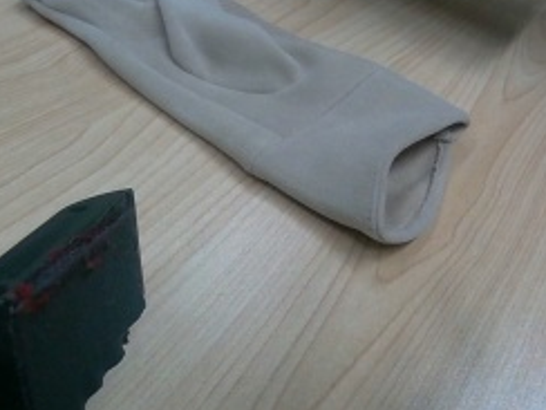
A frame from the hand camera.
Estimate how far from the lens pixel (x=90, y=361) is. (Unit: centimetres)
=> 7.9 cm.
How far does pixel (x=209, y=390) lie from the point of view of this shot (centimetres)?
=> 13.1 cm.
From the camera's viewpoint, is pixel (x=21, y=128) closer in than pixel (x=209, y=220)?
=> No.
How far is pixel (x=544, y=48) beyond pixel (x=352, y=205) as seen from the camera (centimetres)?
=> 9.4 cm.
From the camera, how far is pixel (x=488, y=229) (centimetres)?
=> 17.0 cm.
How distant is pixel (x=21, y=128) from pixel (x=544, y=48) (centimetres)?
=> 26.5 cm.
